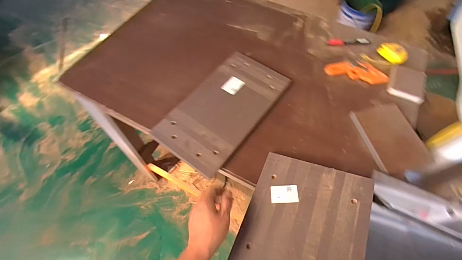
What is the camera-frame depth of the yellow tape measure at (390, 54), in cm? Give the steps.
Edge pixels: (377, 52), (407, 53)
Real size parallel to the image plane ~ 10.3 cm
Apparent size = sqrt((407 - 377)**2 + (53 - 52)**2) = 30 px
Focal length ~ 240 px
Depth = focal length * real size / apparent size = 240 * 10.3 / 30 = 82.4 cm
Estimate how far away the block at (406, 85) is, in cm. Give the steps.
Edge pixels: (388, 78), (425, 89)
Real size parallel to the image plane ~ 11.9 cm
Apparent size = sqrt((425 - 388)**2 + (89 - 78)**2) = 39 px
Depth = focal length * real size / apparent size = 240 * 11.9 / 39 = 73.2 cm
